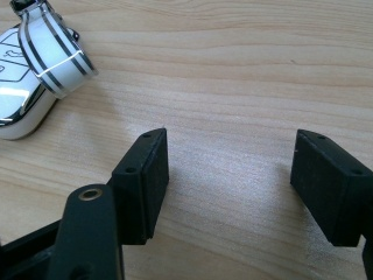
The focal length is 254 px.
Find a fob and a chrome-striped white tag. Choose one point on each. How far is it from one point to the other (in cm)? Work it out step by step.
Fob: pixel (4, 89), depth ≈ 10.8 cm
Chrome-striped white tag: pixel (56, 49), depth ≈ 8.6 cm
Gap in the image plane ≈ 3.8 cm
Depth gap = 10.8 − 8.6 = 2.2 cm
Straight-line distance = √(gap in the image plane² + depth gap²) = √(3.8² + 2.2²) = 4.4 cm
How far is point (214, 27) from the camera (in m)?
0.157
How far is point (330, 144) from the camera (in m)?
0.082
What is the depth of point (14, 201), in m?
0.104
